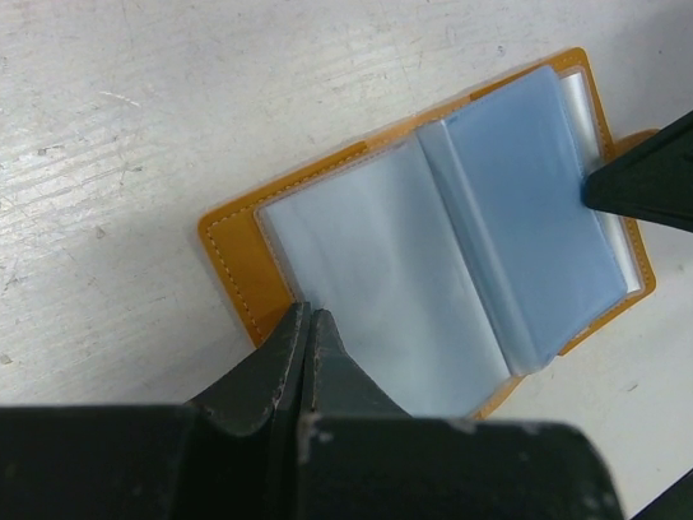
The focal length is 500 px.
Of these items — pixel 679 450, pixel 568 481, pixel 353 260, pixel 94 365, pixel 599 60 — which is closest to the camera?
pixel 568 481

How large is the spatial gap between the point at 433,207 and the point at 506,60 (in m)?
0.06

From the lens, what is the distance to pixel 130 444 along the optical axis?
3.2 centimetres

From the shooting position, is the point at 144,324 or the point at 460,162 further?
the point at 460,162

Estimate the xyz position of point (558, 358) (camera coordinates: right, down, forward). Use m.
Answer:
(0.084, 0.039, 0.200)

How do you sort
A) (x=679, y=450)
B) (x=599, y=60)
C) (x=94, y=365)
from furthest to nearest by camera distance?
(x=679, y=450), (x=599, y=60), (x=94, y=365)

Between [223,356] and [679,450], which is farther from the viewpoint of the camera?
[679,450]

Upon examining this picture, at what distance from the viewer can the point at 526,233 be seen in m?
0.18

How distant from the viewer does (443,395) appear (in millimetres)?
173

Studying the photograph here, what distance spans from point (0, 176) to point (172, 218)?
0.04m

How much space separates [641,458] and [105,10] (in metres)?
0.26

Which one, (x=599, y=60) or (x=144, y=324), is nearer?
(x=144, y=324)

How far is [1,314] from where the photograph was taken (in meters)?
0.12

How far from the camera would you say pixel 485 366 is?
0.18 m

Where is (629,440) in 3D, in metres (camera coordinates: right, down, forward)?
(0.123, 0.078, 0.219)

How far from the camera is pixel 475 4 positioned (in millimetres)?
176

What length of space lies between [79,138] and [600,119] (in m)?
0.19

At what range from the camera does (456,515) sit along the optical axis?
30mm

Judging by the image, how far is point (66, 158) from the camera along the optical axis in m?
0.13

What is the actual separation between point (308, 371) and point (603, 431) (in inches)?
6.74

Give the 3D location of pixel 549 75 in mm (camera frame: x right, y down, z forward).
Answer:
(74, -67, 184)

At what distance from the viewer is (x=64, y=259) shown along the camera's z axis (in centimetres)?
12.8

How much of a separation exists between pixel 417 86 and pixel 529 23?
55 millimetres
